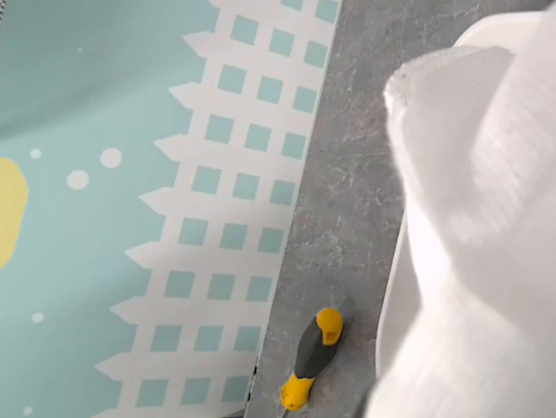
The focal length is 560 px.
(1) What is the distance between the camera and the yellow-and-black screwdriver seen at <309, 359>? In millimeters, please. Roughly is fine.
Solution: 561 millimetres.
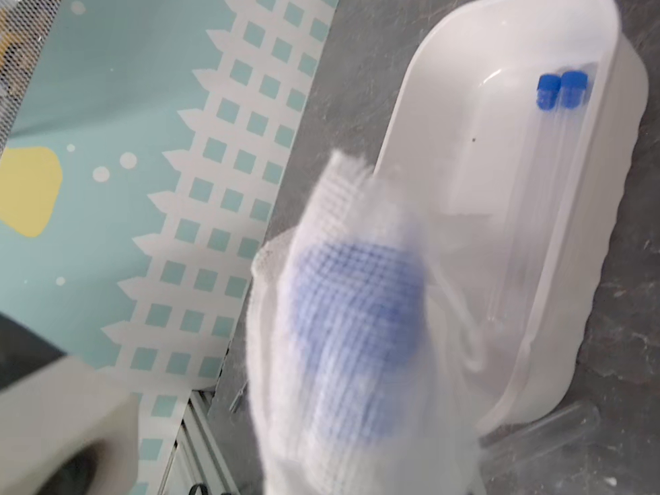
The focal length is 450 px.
(2) What is the distance between the camera and the white tray seen at <591, 153>? In millimeters, please. Roughly is fine.
Solution: 205 millimetres.
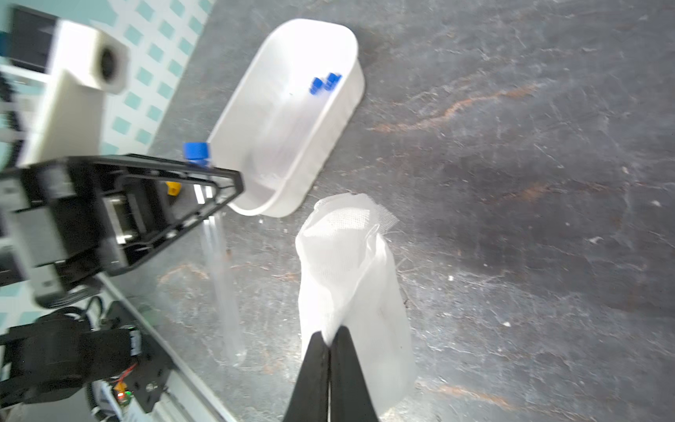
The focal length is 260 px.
(3) What is the distance between the camera and the point at <178, 421>? In millimeters, please. Roughly is fine.
Solution: 355 millimetres.
